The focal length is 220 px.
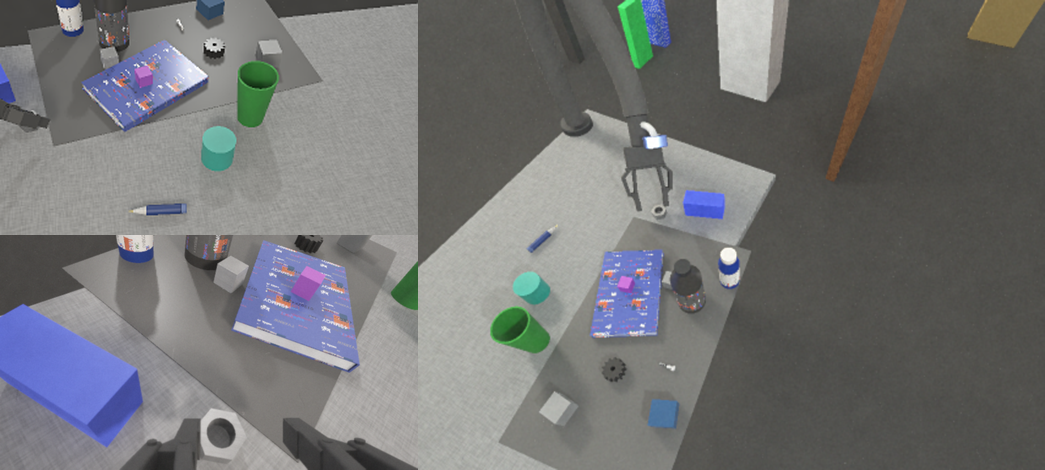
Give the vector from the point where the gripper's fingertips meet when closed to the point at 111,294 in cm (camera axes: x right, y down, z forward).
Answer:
(-12.6, -11.3, 9.0)

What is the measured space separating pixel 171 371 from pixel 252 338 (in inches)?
3.68

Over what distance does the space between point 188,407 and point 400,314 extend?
33.4cm

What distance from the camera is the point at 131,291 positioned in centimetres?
24.0

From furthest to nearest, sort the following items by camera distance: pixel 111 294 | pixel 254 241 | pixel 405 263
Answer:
pixel 405 263
pixel 254 241
pixel 111 294

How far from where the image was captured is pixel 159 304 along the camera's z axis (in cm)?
23.6

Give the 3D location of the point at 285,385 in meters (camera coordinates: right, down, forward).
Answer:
(0.072, 0.031, 0.202)

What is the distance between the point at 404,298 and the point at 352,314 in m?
0.107

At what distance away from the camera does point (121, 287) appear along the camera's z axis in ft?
0.795

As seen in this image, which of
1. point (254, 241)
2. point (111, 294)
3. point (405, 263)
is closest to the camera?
point (111, 294)

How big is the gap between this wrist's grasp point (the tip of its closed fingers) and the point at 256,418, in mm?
40

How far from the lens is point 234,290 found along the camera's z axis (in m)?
0.270

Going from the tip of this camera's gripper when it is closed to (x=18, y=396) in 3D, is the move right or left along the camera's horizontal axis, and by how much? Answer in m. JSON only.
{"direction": "left", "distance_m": 0.161}

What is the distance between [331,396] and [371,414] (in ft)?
0.128

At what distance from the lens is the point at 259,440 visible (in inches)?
6.65

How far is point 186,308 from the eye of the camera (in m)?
0.239

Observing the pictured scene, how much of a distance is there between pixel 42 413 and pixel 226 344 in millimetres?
159

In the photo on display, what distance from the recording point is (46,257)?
61.07 inches

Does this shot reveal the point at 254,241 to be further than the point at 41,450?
Yes

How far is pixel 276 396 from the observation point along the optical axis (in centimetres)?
19.4

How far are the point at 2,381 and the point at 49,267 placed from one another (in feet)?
5.700

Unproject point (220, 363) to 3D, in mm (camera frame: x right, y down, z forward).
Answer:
(11, 11, 204)

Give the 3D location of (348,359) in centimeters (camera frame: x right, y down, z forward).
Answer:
(13.8, 0.7, 21.4)

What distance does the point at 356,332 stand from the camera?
26.7cm

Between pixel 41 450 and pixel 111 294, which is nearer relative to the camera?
pixel 41 450

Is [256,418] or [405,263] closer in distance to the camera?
[256,418]
